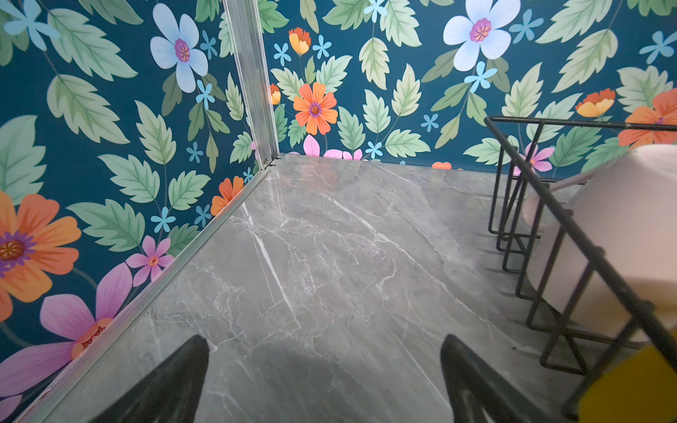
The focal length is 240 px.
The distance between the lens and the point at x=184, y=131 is 318 mm.
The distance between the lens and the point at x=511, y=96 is 346 mm.
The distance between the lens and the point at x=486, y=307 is 211 mm.
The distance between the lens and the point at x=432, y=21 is 328 mm.
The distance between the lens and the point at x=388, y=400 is 161 mm.
